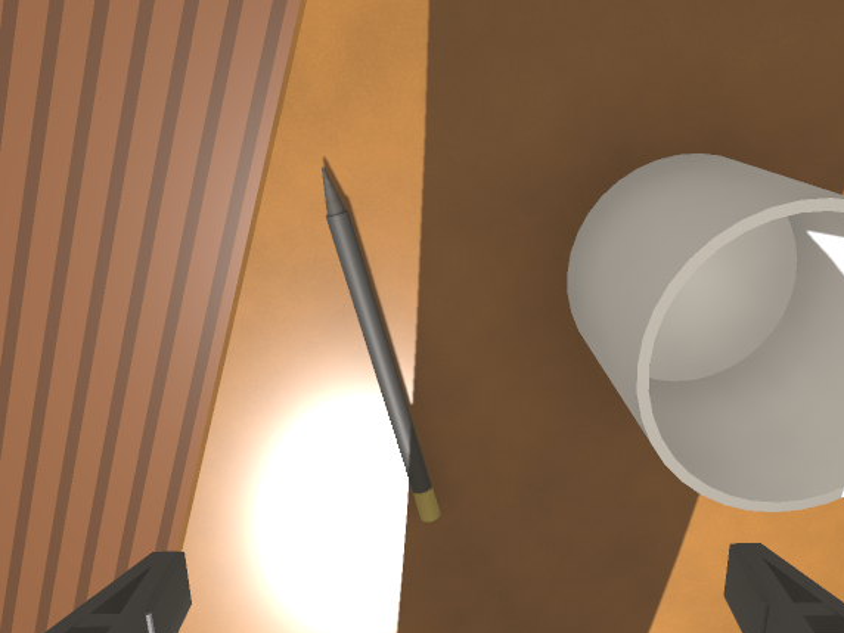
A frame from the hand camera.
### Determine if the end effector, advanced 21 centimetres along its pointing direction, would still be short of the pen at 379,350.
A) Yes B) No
B) No

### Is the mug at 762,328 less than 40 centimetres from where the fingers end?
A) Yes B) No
A) Yes

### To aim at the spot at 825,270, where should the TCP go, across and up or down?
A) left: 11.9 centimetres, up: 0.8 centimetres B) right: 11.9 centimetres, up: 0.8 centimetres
B) right: 11.9 centimetres, up: 0.8 centimetres

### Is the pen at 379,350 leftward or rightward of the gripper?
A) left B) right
A) left

